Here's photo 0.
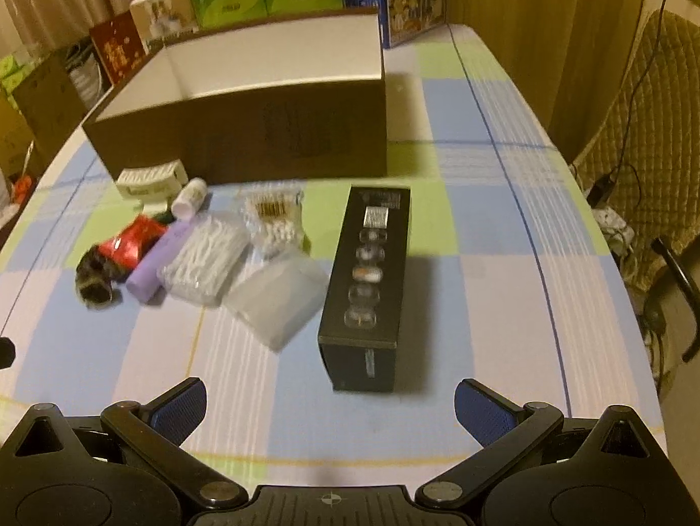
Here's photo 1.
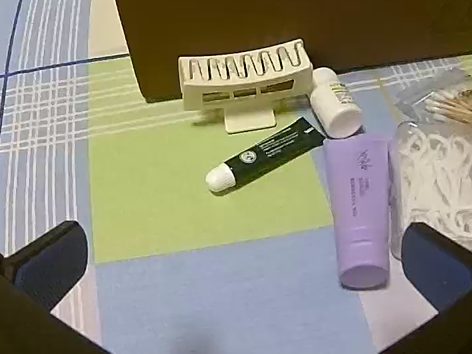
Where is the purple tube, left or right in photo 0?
left
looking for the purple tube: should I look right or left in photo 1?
right
